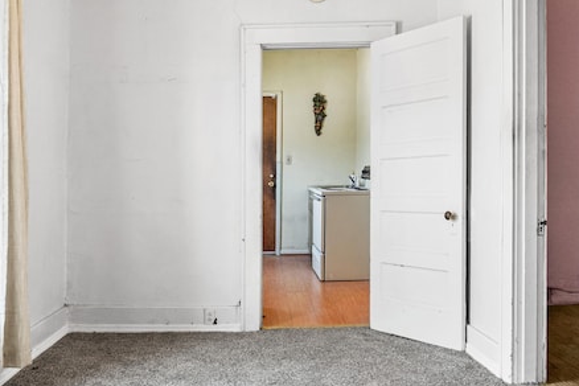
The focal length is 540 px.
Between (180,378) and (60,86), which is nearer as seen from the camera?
(180,378)

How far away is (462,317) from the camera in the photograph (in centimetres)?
328

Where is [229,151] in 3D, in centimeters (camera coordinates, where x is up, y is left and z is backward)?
(29, 41, -366)

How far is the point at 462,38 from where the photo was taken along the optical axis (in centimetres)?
313

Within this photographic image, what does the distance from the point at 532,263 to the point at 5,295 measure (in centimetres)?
254

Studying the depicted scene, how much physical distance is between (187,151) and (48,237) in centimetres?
104

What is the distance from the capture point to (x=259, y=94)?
3.63m

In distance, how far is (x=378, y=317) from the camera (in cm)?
367

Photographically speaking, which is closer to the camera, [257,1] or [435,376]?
[435,376]

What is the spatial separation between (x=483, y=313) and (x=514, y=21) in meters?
1.57

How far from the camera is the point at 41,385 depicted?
266 centimetres

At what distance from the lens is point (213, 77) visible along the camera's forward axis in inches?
143

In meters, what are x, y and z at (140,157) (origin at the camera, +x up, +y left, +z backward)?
(0.24, 1.02, -3.63)

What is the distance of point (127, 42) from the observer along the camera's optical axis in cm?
357

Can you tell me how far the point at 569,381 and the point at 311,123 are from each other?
14.7 ft

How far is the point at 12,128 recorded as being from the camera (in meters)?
2.45

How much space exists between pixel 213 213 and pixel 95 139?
948 millimetres

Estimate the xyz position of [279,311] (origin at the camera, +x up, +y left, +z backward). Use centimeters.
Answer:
(-90, 8, -417)

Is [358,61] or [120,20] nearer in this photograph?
[120,20]

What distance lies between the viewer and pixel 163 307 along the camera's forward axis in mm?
3669

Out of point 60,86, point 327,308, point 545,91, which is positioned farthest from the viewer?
point 327,308

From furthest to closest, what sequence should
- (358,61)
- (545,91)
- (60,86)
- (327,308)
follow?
(358,61) → (327,308) → (60,86) → (545,91)

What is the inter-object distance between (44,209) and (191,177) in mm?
956
